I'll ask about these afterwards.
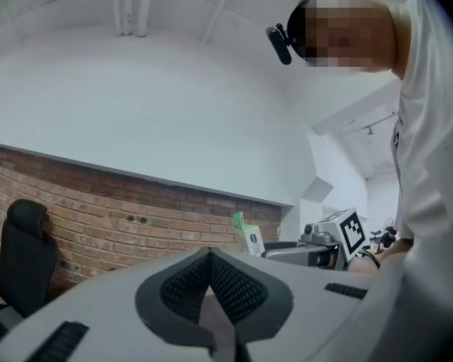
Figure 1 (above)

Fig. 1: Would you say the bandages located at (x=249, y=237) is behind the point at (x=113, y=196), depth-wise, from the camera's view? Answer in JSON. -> {"result": false}
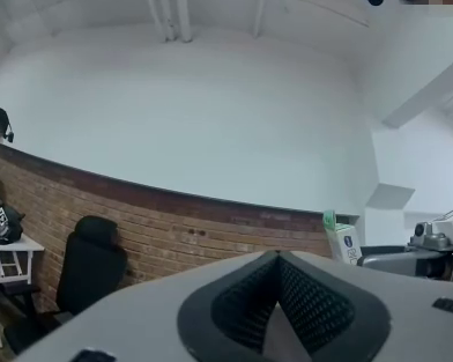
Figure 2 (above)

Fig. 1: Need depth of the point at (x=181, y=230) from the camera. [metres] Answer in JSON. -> {"result_m": 0.698}
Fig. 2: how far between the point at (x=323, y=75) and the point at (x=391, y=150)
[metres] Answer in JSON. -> {"result_m": 0.981}
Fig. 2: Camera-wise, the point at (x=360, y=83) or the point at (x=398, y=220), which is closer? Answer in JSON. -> {"result": "point at (x=398, y=220)"}
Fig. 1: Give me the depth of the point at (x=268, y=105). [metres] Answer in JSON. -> {"result_m": 1.208}
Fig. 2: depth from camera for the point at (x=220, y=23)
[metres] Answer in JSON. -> {"result_m": 1.460}
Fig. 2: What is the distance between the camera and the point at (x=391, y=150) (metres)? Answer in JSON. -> {"result_m": 0.888}
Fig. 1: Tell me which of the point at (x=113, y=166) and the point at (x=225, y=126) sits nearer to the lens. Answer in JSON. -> {"result": "point at (x=113, y=166)"}
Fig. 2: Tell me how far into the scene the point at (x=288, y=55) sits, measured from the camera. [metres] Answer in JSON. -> {"result_m": 1.404}
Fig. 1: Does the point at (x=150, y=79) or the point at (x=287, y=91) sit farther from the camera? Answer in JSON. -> {"result": "point at (x=287, y=91)"}
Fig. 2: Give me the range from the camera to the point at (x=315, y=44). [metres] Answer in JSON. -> {"result_m": 1.376}
